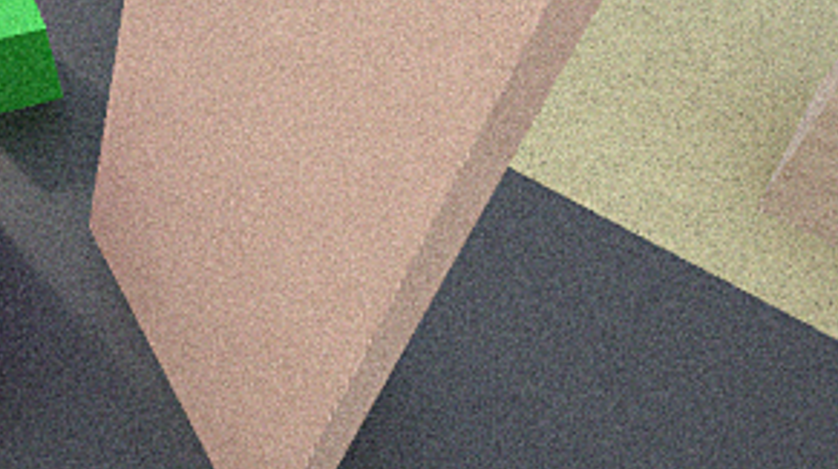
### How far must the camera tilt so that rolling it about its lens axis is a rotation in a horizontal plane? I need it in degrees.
39 degrees.

